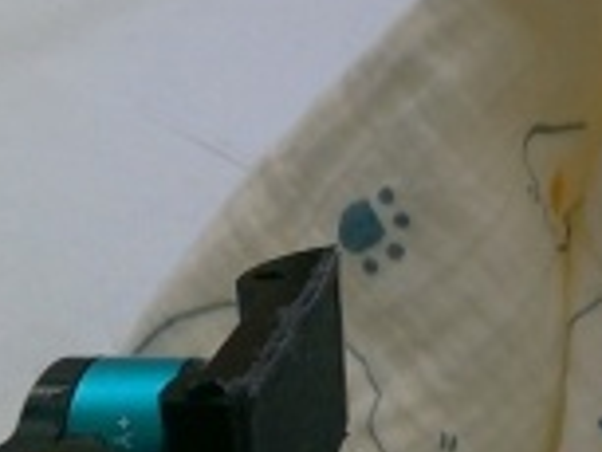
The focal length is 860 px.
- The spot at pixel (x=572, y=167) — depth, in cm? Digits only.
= 15.7
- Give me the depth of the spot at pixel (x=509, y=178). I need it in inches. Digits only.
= 6.2
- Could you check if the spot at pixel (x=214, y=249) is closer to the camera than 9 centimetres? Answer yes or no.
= No.
